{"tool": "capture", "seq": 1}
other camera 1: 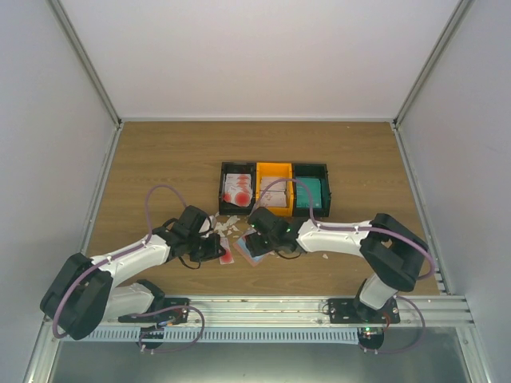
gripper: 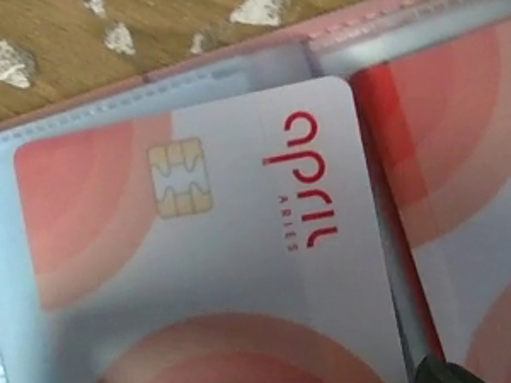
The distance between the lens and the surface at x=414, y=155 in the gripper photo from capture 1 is 10 centimeters.
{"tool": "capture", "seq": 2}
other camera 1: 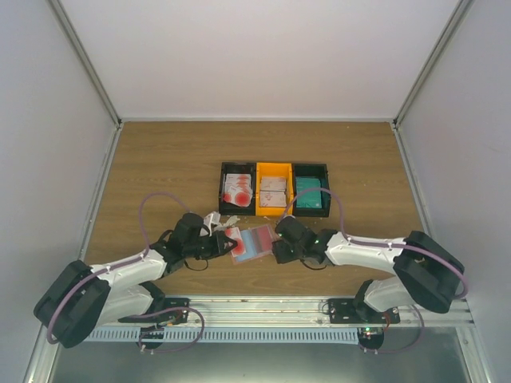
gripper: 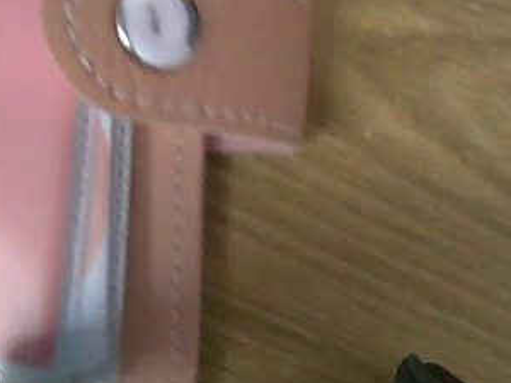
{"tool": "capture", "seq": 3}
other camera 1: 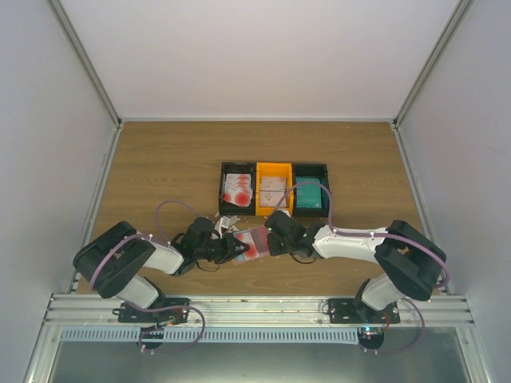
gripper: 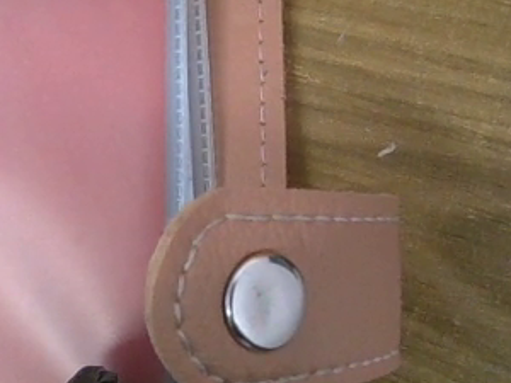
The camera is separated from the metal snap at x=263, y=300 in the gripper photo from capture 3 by 7 centimeters.
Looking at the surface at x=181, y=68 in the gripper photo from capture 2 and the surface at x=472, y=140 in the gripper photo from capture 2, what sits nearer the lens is the surface at x=181, y=68 in the gripper photo from capture 2.
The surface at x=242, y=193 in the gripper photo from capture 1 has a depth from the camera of 10 centimeters.
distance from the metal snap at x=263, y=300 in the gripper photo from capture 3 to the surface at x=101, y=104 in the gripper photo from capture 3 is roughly 4 centimeters
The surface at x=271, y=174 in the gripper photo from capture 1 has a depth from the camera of 10 centimeters.
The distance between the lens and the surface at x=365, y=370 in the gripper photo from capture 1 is 10 centimeters.
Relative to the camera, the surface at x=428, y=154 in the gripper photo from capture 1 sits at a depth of 10 centimeters.
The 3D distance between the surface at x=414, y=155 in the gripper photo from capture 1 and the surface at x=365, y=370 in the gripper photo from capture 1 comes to 3 centimeters.
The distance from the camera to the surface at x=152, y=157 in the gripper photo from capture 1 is 10 centimeters.
